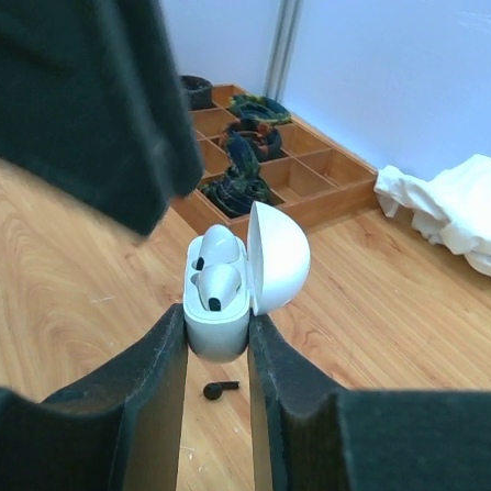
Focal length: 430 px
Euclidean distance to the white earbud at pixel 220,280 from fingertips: 0.024 m.
